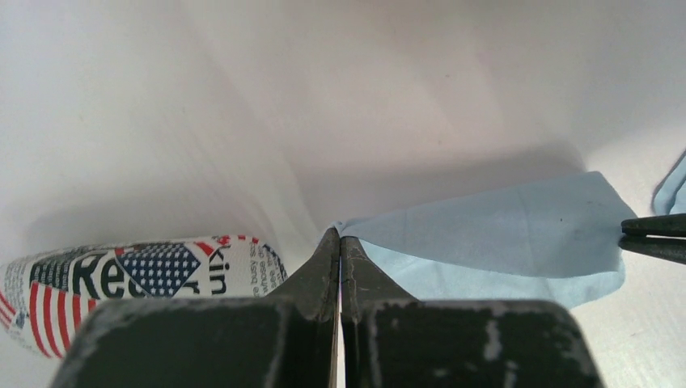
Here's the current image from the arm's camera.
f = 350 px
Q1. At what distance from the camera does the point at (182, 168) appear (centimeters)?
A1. 19.2

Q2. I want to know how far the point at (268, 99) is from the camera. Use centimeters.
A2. 18.2

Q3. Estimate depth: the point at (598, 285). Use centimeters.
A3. 17.4

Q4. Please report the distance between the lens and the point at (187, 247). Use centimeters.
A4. 16.6

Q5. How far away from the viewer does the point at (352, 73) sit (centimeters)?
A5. 17.6

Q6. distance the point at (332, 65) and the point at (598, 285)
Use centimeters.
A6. 17.4

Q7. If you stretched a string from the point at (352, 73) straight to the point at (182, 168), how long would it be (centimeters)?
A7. 10.6

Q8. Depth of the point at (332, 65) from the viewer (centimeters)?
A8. 17.7

